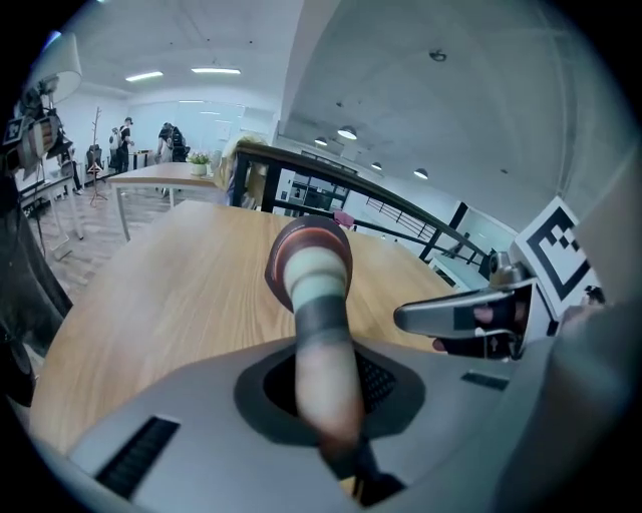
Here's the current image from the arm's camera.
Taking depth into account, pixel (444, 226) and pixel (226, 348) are 159.1 cm apart.
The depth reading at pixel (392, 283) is 45.0 cm.
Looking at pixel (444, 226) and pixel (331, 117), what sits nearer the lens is pixel (444, 226).
